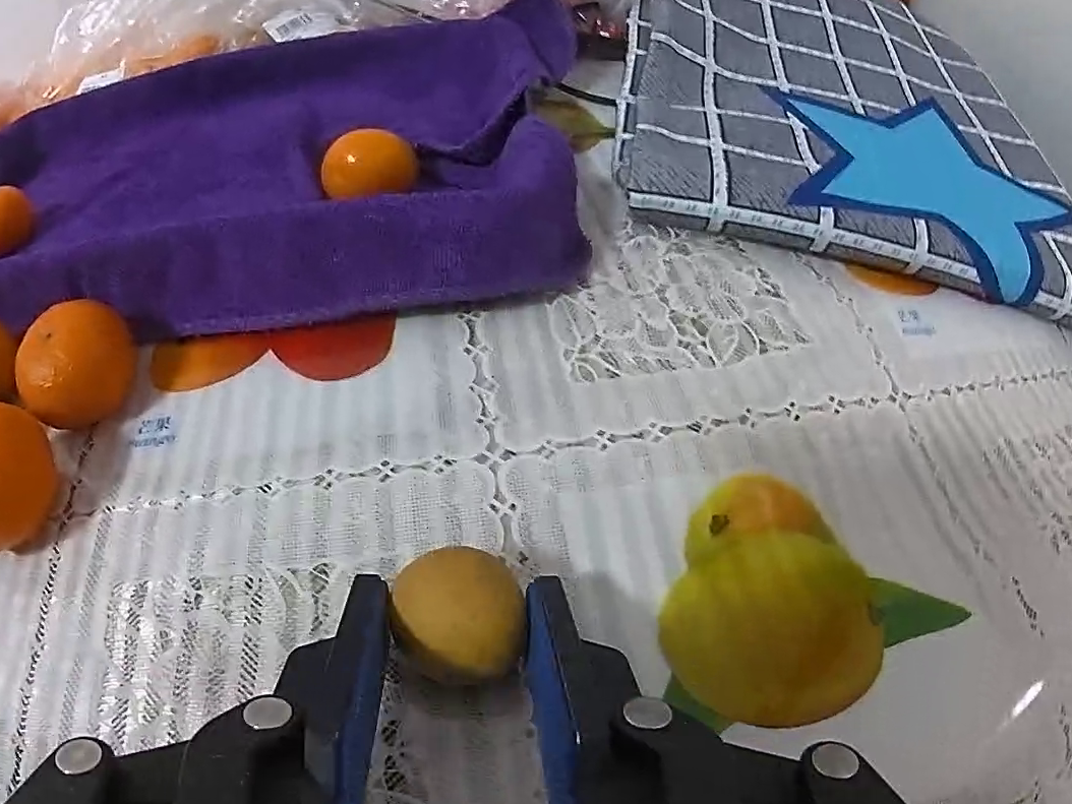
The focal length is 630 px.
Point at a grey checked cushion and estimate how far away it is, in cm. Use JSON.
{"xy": [851, 119], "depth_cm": 22.2}
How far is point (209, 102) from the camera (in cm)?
31.3
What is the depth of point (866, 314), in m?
0.17
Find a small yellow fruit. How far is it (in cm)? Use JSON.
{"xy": [458, 626], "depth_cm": 10.6}
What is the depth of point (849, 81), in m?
0.24
